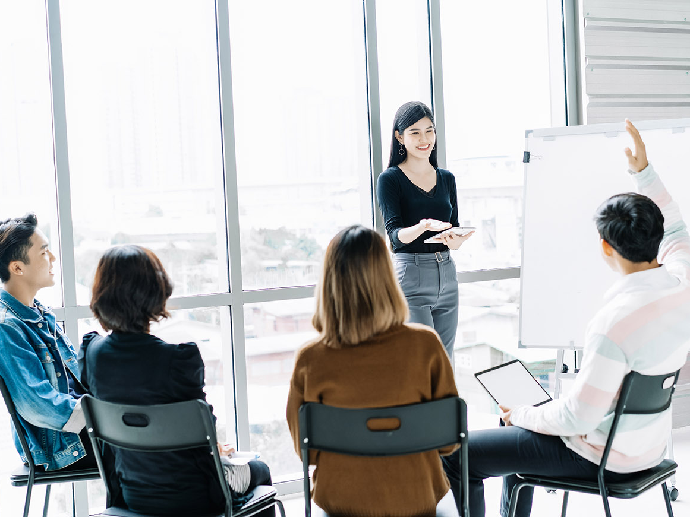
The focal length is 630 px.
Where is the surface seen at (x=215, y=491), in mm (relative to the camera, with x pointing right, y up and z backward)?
(-349, -627, -1697)

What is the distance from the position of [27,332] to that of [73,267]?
62cm

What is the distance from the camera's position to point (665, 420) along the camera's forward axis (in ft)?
5.98

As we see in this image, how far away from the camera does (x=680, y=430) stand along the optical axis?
3593mm

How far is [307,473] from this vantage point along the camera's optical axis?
164 cm

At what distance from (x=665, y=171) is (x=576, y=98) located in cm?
87

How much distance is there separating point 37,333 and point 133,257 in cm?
64

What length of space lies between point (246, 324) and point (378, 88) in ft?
4.32

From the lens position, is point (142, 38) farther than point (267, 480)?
Yes

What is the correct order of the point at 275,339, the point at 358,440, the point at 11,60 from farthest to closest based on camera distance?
the point at 275,339 > the point at 11,60 > the point at 358,440

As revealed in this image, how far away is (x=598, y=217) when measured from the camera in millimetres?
1814

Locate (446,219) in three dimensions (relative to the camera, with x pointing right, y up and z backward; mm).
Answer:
(480, 185, -2980)

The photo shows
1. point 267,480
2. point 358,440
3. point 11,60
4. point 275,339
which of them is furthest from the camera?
point 275,339

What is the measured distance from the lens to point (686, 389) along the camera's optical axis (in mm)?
3532

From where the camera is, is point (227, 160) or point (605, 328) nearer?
point (605, 328)

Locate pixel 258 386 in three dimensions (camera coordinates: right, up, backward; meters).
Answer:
(-0.41, -0.60, -2.97)

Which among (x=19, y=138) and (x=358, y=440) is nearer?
(x=358, y=440)

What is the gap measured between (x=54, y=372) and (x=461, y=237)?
1.67 metres

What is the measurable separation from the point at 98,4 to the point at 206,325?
147 cm

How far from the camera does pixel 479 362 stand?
3.40 metres

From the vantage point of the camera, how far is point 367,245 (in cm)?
156

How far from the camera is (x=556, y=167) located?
287 centimetres

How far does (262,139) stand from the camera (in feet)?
9.75
